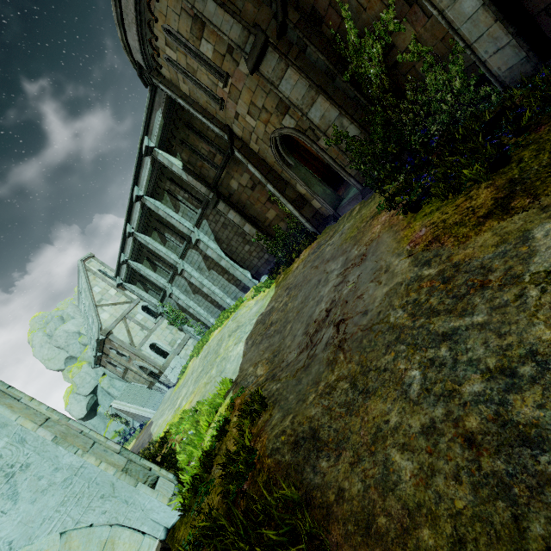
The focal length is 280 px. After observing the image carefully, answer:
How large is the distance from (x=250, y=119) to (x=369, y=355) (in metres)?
9.63

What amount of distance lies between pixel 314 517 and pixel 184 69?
502 inches

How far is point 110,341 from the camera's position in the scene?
76.9ft

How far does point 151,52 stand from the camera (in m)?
10.1

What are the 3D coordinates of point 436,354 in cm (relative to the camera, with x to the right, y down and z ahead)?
(171, 84, 293)

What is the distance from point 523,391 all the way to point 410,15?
24.5 ft

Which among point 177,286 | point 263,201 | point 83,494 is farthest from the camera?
point 177,286

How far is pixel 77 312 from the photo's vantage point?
37.8m

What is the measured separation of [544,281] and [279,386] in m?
4.16

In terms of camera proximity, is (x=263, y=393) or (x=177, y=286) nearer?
(x=263, y=393)

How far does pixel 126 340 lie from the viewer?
23.5 m

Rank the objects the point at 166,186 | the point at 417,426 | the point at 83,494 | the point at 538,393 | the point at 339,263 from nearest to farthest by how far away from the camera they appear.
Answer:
the point at 538,393 < the point at 417,426 < the point at 83,494 < the point at 339,263 < the point at 166,186

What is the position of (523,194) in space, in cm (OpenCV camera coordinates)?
(295, -97, 329)

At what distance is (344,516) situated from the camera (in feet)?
8.40

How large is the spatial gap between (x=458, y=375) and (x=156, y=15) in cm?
1257

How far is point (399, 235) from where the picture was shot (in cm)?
542

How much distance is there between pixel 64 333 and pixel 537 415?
44355 millimetres

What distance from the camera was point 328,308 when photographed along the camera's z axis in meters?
6.15

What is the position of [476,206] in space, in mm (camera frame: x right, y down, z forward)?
(2849, -982, 3904)

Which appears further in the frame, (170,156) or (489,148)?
(170,156)

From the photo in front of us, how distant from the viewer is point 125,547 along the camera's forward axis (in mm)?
4555

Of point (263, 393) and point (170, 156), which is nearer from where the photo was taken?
point (263, 393)

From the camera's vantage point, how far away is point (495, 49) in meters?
4.87
